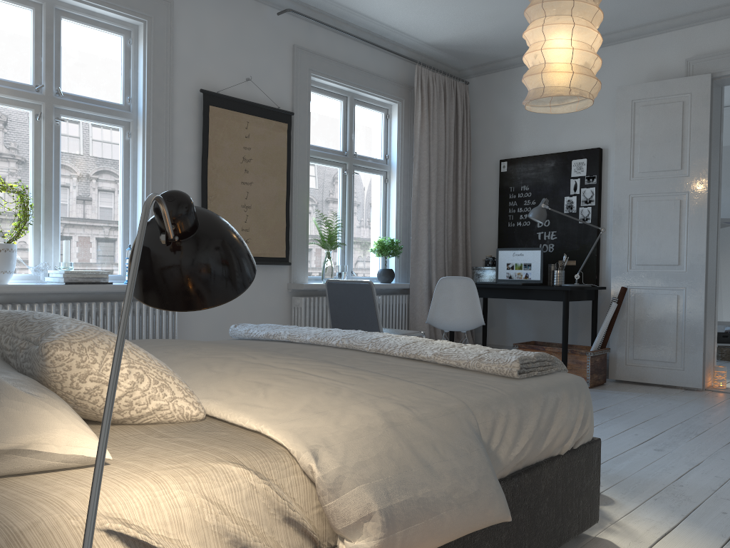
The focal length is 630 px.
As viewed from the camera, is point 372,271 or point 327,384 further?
point 372,271

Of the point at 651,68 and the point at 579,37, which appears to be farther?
the point at 651,68

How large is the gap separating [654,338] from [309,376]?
408cm

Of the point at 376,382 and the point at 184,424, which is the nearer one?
the point at 184,424

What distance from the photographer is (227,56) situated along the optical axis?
4314 millimetres

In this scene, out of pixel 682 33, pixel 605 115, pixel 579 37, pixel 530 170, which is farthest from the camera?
pixel 530 170

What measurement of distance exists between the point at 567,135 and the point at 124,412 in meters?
5.04

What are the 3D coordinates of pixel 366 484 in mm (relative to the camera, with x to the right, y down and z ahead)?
(3, 362, 1148)

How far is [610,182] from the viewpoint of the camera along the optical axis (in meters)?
5.23

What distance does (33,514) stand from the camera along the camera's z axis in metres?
0.84

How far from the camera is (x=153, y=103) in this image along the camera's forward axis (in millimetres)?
3907

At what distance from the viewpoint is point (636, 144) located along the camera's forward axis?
494 centimetres

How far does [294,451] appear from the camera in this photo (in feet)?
3.76

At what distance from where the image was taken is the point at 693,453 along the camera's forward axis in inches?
120

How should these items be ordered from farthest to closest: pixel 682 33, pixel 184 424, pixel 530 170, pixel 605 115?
pixel 530 170 → pixel 605 115 → pixel 682 33 → pixel 184 424

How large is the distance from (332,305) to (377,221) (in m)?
1.74

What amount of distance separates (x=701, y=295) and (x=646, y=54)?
196 centimetres

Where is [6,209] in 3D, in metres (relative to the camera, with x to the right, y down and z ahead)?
(-1.96, -0.42, 3.45)

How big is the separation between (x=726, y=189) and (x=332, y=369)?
707 centimetres

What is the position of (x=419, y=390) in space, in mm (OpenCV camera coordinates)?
(137, 263, 1585)

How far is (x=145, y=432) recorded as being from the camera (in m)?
1.23

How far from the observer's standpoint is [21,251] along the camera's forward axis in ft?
11.5

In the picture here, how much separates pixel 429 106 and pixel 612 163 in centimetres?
162
